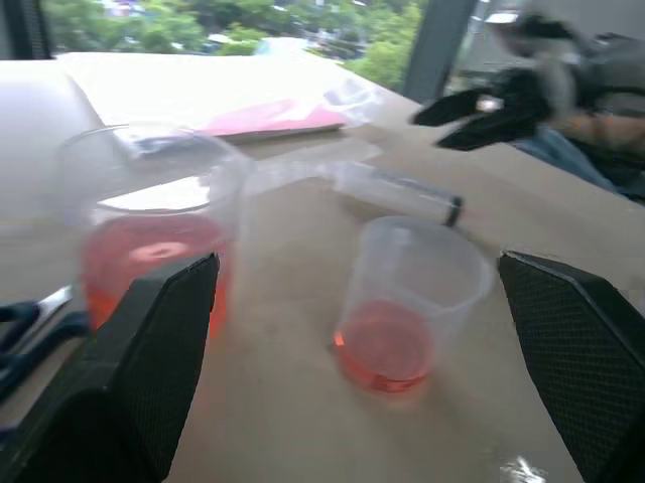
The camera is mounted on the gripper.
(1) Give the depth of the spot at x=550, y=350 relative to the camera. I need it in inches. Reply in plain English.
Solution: From the lens, the spot at x=550, y=350 is about 3.1 inches away.
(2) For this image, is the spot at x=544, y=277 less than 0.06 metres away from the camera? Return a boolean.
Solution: false
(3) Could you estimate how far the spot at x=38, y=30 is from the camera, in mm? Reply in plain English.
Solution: In this image, the depth of the spot at x=38, y=30 is roughly 680 millimetres.
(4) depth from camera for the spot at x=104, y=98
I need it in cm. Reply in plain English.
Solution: From where the picture was taken, the spot at x=104, y=98 is about 47.0 centimetres away.
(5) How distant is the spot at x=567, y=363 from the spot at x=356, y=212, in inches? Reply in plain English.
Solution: The spot at x=356, y=212 and the spot at x=567, y=363 are 12.8 inches apart.
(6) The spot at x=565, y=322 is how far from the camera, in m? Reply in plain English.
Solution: Seen from the camera, the spot at x=565, y=322 lies at a depth of 0.075 metres.
